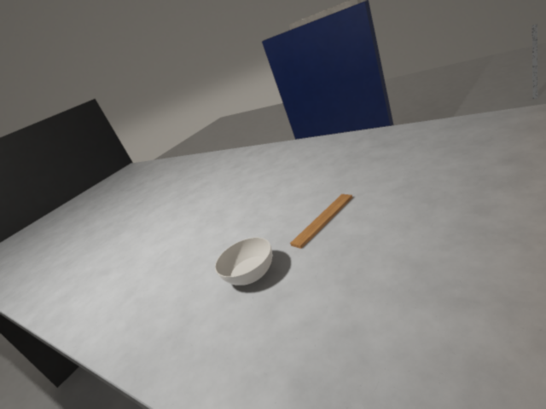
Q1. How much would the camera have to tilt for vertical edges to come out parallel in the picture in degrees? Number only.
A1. 26

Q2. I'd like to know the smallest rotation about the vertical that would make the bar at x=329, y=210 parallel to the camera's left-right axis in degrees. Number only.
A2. 45

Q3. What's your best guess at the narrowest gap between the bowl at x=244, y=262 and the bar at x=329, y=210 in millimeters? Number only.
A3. 49

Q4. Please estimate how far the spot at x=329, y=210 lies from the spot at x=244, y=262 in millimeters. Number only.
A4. 222

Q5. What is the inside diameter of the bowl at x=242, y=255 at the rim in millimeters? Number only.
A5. 114

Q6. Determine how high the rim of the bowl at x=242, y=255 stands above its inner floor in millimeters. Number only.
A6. 37

